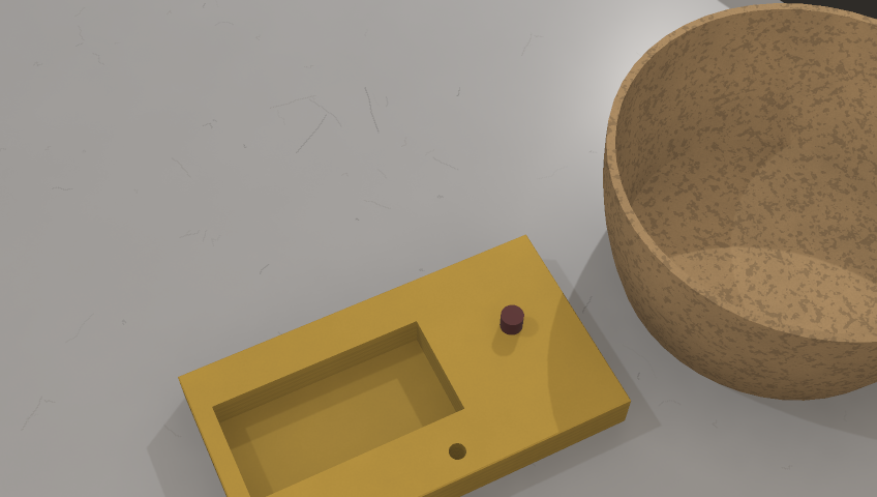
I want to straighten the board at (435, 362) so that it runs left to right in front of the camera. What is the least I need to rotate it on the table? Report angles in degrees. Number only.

26

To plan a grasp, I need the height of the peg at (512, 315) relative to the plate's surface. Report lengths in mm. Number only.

8

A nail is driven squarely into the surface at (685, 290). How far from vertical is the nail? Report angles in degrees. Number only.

89

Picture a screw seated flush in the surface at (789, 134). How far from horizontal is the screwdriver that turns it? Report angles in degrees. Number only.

18

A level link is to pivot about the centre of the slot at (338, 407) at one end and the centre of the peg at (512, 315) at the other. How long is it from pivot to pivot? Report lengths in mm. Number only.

80

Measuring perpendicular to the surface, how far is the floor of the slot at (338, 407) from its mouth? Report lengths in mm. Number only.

16

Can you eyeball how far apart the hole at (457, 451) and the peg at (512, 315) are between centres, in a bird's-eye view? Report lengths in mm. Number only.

61

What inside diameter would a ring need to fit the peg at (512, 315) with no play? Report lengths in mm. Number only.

10

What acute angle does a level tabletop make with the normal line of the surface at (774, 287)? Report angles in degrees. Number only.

90

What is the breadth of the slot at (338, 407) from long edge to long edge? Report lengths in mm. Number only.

44

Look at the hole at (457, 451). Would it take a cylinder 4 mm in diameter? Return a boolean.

true

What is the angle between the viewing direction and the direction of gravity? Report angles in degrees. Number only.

33

